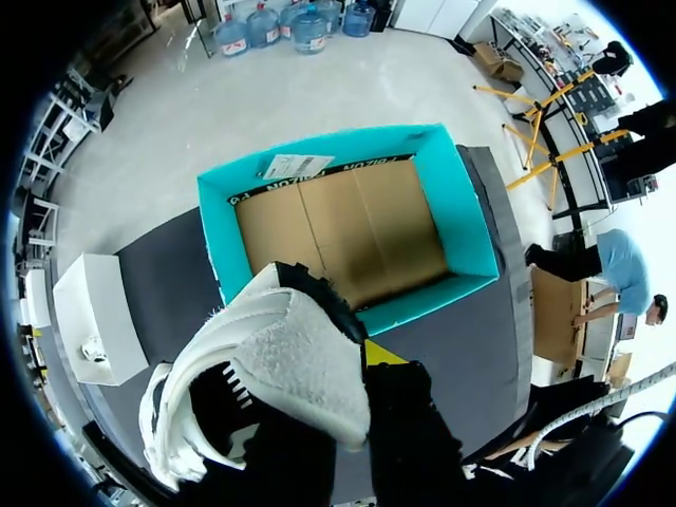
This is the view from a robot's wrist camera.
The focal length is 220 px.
- the teal shoebox near <223, 222>-pixel <485, 414> closer to camera: the teal shoebox near <223, 222>
- pixel <450, 100> z distance from camera: 142.6 centimetres
- the white sticker near <297, 165> distance from lens: 33.5 centimetres
- pixel <213, 153> depth value: 110.6 centimetres
- pixel <534, 227> camera depth: 146.4 centimetres
